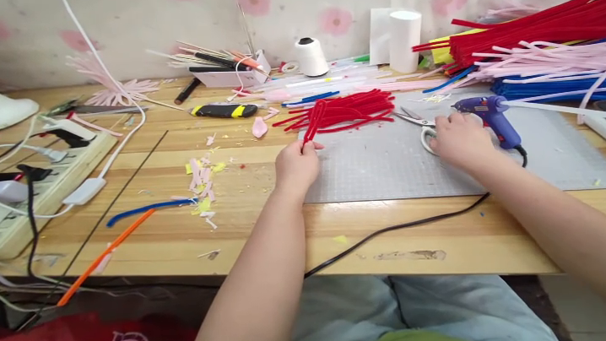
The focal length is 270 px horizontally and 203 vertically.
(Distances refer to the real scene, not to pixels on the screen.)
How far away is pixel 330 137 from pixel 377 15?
0.36 meters

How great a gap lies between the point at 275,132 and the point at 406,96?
0.894 feet

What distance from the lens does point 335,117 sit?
470 millimetres

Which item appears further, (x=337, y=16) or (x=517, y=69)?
(x=337, y=16)

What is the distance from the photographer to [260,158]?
47.6 cm

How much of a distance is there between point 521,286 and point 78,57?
1049 mm

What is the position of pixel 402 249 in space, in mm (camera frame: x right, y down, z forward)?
(117, 123, 322)

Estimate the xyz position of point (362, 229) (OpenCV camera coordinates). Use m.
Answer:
(0.076, 0.098, 0.351)

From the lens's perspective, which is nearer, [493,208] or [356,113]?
[493,208]

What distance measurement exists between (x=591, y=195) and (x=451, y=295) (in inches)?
9.82

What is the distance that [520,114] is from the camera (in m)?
0.39

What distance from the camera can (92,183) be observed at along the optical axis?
521mm

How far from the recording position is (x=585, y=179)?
308 mm

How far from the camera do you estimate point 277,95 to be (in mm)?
576

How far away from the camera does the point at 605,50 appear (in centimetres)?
34.4

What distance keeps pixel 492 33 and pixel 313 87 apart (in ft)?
1.21

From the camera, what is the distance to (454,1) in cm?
43.6

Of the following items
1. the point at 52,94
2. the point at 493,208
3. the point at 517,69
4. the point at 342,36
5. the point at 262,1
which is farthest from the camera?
the point at 52,94

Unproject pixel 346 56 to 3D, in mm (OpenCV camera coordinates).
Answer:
(101, -367, 600)

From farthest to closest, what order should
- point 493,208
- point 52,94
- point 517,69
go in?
point 52,94, point 517,69, point 493,208

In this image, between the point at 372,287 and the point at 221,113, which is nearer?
the point at 372,287

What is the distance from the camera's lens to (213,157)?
0.50 metres

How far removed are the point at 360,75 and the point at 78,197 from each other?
585 millimetres
